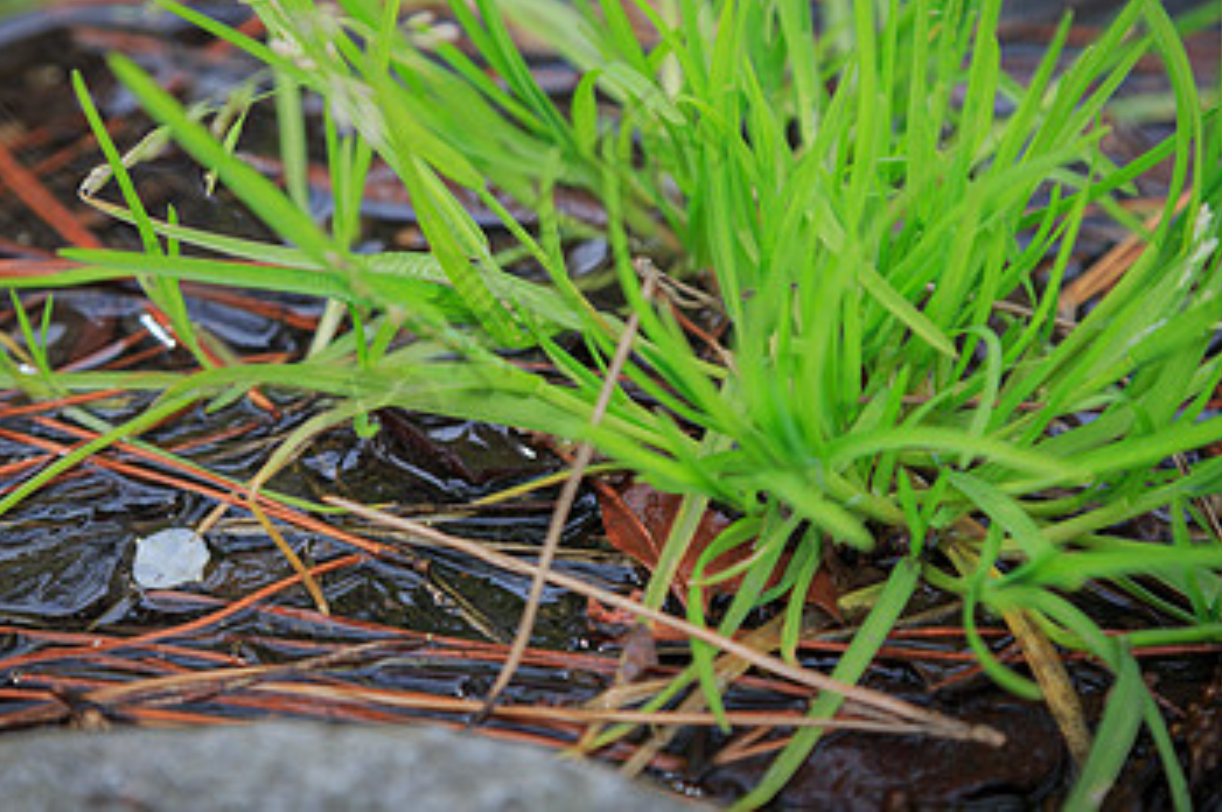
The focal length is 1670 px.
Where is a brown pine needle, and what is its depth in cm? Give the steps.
Location: (712, 638)
Opposite edges: (327, 498), (999, 743)
Size in pixels = sqrt((999 - 327)^2 + (743 - 498)^2) = 715 px
Physical size ≈ 11.0 cm
Depth = focal length * physical size / size in pixels = 1670 * 11.0 / 715 = 25.7 cm
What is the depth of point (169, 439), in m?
0.318
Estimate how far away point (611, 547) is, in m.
0.293
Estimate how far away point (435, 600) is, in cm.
28.5
